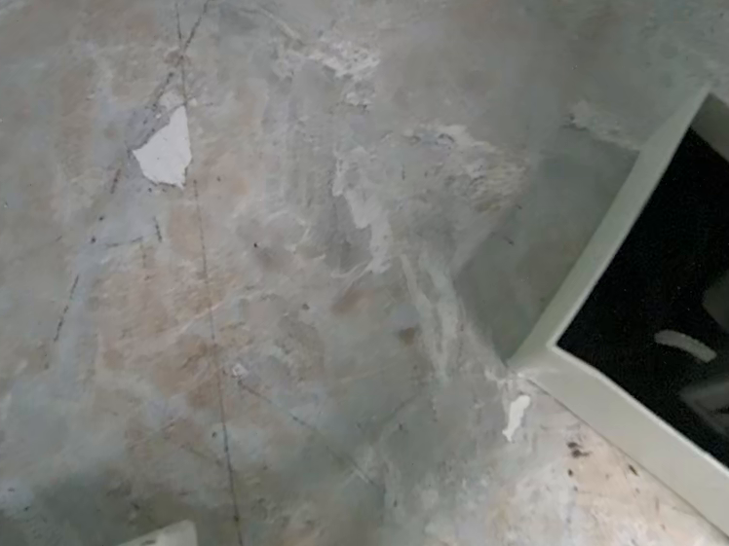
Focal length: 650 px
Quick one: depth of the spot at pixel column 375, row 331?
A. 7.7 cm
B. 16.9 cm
B
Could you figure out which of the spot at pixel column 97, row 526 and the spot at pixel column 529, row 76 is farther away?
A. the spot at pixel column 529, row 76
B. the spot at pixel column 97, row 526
A
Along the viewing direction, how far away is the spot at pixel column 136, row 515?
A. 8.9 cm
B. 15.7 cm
B
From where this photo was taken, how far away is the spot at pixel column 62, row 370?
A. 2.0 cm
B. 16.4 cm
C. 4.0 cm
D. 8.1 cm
B
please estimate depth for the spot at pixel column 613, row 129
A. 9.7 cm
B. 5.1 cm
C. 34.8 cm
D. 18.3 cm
D
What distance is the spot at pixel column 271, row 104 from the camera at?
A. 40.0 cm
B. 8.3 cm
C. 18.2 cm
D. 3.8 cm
C
